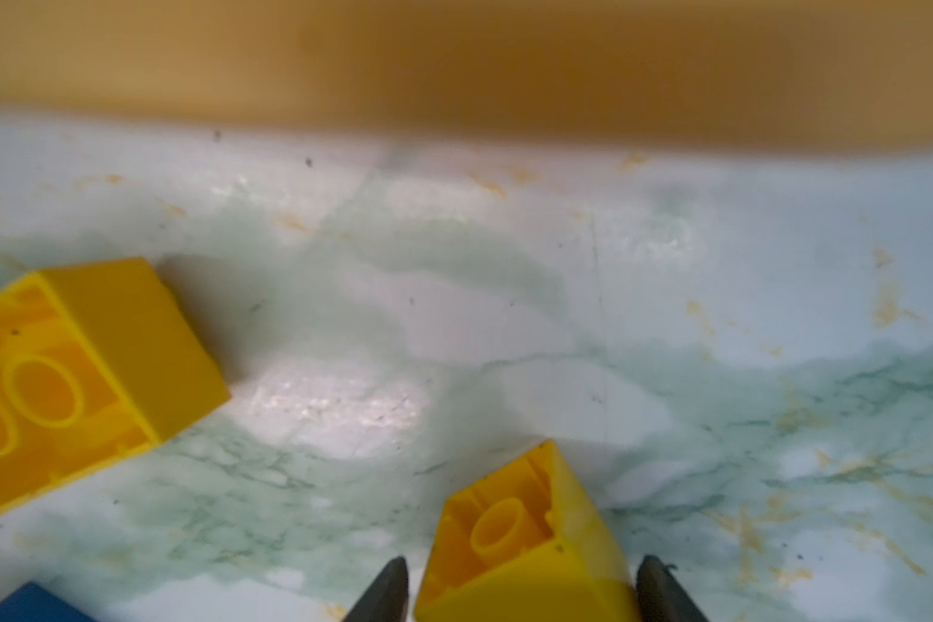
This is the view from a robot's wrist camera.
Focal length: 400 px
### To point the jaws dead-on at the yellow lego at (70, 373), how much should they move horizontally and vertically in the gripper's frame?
left 3.0 inches and up 2.1 inches

